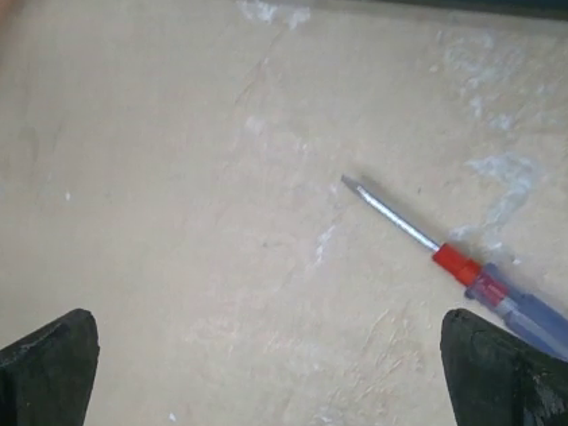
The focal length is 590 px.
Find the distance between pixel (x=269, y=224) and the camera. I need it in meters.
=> 0.338 meters
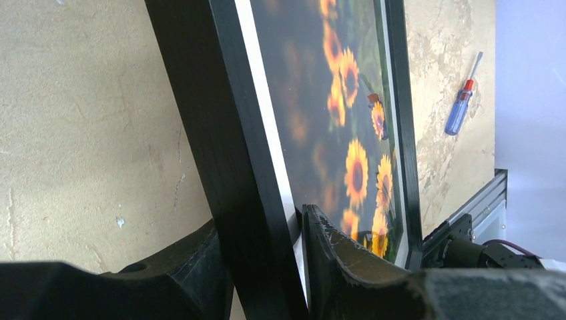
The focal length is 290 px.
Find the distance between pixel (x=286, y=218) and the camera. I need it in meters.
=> 0.113 meters
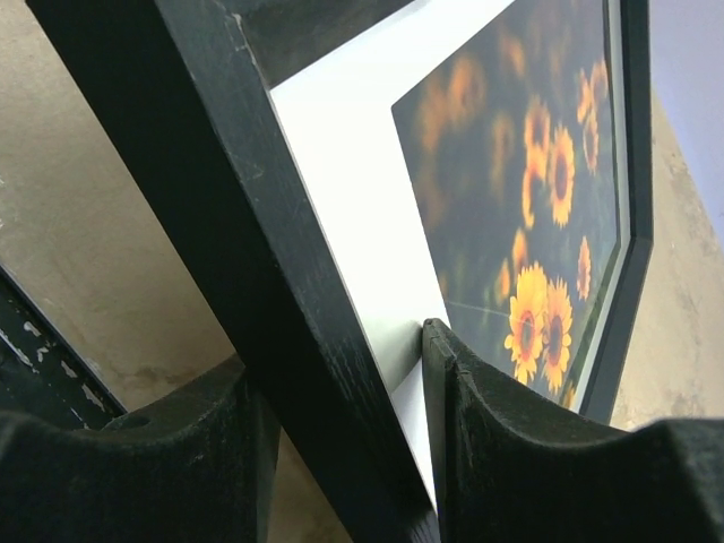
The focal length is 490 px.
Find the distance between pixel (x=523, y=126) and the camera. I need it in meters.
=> 0.218 meters
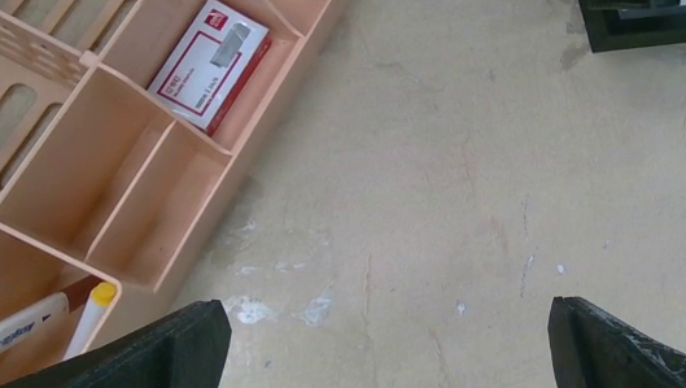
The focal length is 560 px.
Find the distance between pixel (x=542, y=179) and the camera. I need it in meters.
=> 0.355 meters
